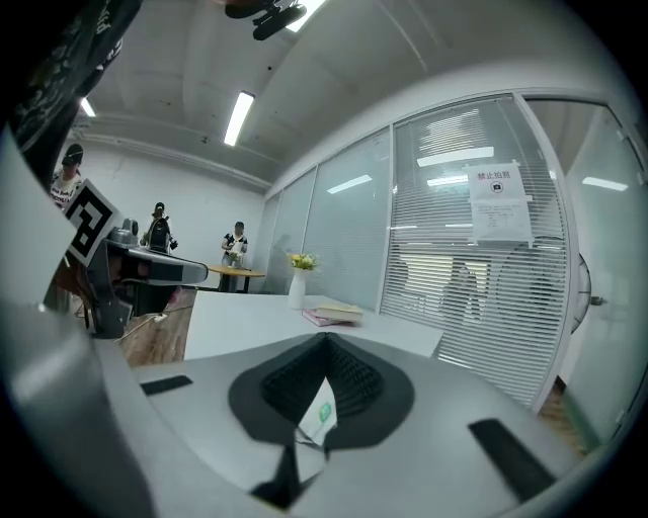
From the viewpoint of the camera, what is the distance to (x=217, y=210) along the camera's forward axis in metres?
3.14

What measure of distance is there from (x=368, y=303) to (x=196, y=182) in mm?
4379

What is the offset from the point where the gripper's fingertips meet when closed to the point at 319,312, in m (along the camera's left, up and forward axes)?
(0.025, -0.188, 0.568)

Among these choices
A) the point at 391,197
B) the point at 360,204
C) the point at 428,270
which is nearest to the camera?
the point at 428,270

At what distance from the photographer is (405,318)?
0.85m

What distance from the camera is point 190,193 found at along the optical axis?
2727mm

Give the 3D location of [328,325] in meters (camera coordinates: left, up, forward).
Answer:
(-0.009, -0.304, 0.670)

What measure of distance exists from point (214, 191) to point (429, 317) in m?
4.52

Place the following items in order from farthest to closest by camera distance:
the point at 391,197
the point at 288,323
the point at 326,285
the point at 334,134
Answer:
the point at 334,134 > the point at 326,285 > the point at 391,197 > the point at 288,323

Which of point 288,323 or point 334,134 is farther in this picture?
point 334,134

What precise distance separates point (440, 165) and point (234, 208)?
4.07 metres

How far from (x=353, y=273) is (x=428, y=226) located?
648 mm

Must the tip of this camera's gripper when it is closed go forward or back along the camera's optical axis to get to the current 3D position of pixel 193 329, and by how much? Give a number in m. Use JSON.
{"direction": "forward", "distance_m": 0.262}

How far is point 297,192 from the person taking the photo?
2321 millimetres

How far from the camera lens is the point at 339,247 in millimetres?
1390

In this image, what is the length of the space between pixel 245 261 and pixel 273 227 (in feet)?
4.54

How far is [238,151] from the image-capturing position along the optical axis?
9.763 feet

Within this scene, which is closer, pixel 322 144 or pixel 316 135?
pixel 322 144

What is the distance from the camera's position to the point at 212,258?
3085 millimetres

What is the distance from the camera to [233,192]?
3.36 meters

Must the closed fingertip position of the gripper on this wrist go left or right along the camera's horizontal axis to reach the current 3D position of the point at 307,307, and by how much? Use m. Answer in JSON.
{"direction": "left", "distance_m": 0.113}

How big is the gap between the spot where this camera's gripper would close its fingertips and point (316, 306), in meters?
0.92

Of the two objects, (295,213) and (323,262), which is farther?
(295,213)

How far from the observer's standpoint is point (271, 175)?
364.6cm

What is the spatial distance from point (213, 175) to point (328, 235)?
3.69 meters

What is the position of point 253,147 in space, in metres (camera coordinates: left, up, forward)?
(1.857, 2.861, 3.174)

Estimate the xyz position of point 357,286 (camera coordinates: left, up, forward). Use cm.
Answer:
(-24.4, -21.5, 116.3)
